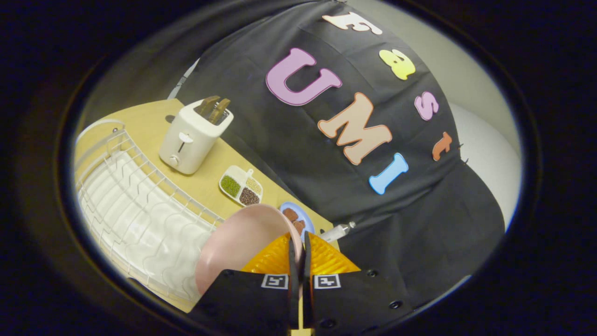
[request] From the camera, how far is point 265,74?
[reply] The camera is separated from point 265,74 by 58.6cm.
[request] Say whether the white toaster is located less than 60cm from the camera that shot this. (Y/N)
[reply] Y
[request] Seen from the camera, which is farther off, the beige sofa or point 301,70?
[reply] I don't see a beige sofa.
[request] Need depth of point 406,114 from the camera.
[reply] The distance from the camera to point 406,114 comes out to 71.8cm.
